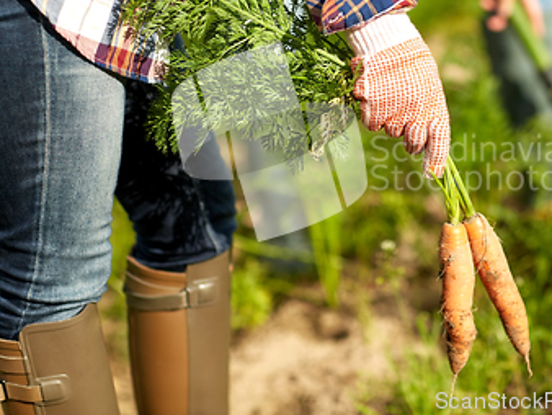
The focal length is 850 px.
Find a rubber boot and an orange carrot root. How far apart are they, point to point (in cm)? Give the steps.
Rubber boot: at (53, 368), depth ≈ 87.9 cm
Orange carrot root: at (498, 283), depth ≈ 99.7 cm
Gap in the image plane ≈ 48.5 cm
Depth gap = 99.7 - 87.9 = 11.8 cm
Straight-line distance = √(gap in the image plane² + depth gap²) = √(48.5² + 11.8²) = 49.9 cm
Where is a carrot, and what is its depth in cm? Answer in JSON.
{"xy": [456, 294], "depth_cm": 97.5}
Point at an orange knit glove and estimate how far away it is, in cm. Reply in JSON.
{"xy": [402, 89], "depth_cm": 83.0}
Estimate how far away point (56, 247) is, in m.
0.846
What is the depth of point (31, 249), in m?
0.840
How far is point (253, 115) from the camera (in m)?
0.865
